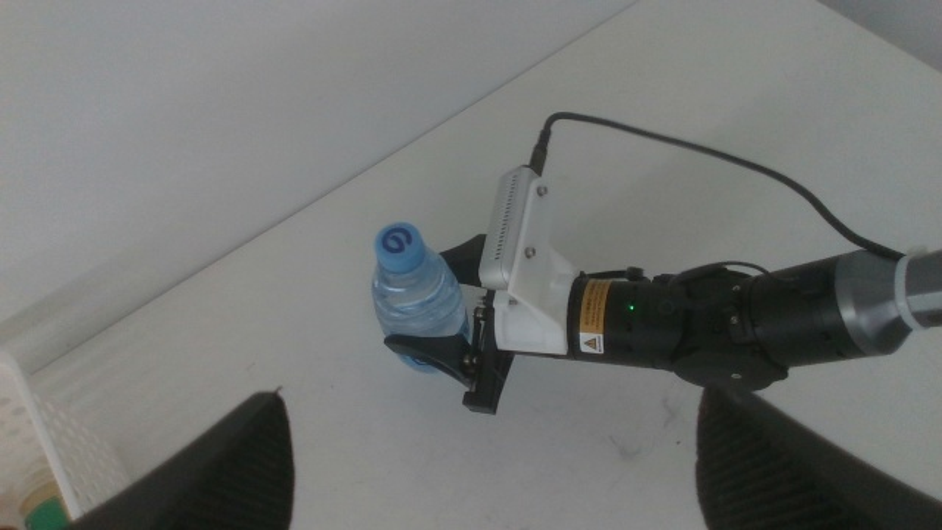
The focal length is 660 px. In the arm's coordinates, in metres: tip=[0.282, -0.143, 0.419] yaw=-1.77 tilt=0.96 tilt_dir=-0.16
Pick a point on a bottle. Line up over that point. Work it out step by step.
Bottle: pixel (417, 292)
Spot straight below the gripper: below the picture
Offset right in the picture ≈ -0.060 m
Offset up in the picture ≈ 0.197 m
Picture right, in the arm's axes = (cos(yaw), sin(yaw)) = (cos(-1.77), sin(-1.77)) = (-0.198, -0.980)
Picture up, in the arm's axes = (-sin(yaw), cos(yaw)) = (0.980, -0.198)
Move = offset right × picture right + offset up × picture up = -0.060 × (-0.198, -0.980) + 0.197 × (0.980, -0.198) = (0.205, 0.020) m
Goal = tip + move = (0.282, -0.143) + (0.205, 0.020) = (0.487, -0.123) m
Length of the move = √(0.205² + 0.020²) = 0.206 m
Lined up already (within 0.02 m)? 0.206 ≥ 0.02, so no
